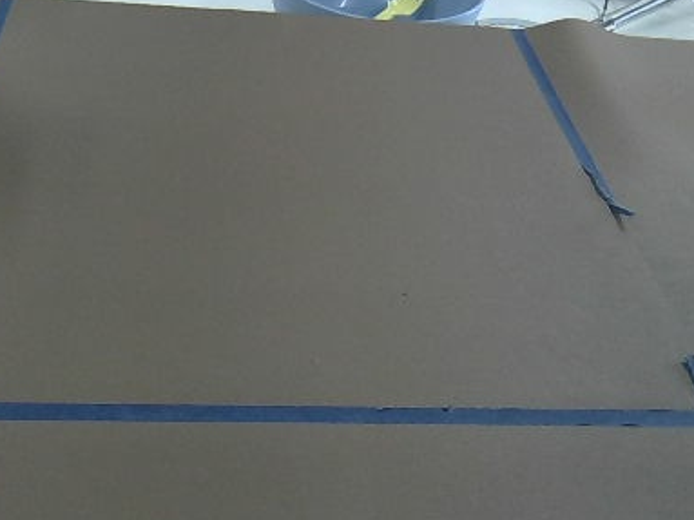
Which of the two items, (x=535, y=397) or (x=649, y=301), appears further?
(x=649, y=301)

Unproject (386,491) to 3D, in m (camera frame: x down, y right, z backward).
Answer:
(0.098, 0.017, -0.351)

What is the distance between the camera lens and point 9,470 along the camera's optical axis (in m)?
0.333

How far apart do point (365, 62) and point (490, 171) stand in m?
0.146

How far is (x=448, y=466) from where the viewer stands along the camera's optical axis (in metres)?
0.367

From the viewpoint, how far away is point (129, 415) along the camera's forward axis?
36.2cm

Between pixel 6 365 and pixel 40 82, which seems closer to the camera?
pixel 6 365

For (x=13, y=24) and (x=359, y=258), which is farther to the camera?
(x=13, y=24)

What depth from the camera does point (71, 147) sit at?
50.6cm

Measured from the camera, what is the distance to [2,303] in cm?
40.2

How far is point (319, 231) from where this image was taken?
18.85 inches

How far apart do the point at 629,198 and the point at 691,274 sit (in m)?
0.072

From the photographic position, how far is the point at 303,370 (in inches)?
15.64

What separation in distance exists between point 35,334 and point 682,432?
1.013 ft

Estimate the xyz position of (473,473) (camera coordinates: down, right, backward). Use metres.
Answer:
(0.093, 0.055, -0.365)

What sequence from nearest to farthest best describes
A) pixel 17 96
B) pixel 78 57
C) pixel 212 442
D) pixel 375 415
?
1. pixel 212 442
2. pixel 375 415
3. pixel 17 96
4. pixel 78 57

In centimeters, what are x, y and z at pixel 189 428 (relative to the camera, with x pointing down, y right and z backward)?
(7.4, -6.9, -36.2)

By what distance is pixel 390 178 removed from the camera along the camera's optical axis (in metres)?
0.527

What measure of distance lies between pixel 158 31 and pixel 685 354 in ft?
1.390

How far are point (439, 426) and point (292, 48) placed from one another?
354 mm

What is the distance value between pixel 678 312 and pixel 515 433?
0.141 metres

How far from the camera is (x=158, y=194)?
483mm

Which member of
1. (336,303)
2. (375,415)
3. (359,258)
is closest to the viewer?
(375,415)
